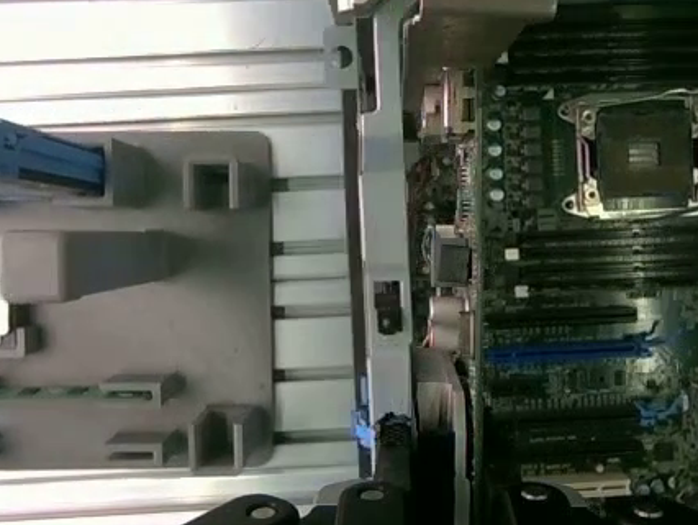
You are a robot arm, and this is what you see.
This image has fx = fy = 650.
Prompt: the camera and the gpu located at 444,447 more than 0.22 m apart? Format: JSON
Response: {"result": false}

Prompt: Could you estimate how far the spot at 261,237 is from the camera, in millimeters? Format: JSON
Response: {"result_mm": 404}

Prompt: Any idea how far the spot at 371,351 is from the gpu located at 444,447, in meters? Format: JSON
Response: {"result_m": 0.105}

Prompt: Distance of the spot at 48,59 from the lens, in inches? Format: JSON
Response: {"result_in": 16.3}

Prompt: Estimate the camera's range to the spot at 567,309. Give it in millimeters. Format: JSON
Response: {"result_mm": 377}

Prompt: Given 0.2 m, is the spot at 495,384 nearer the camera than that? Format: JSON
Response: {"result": false}

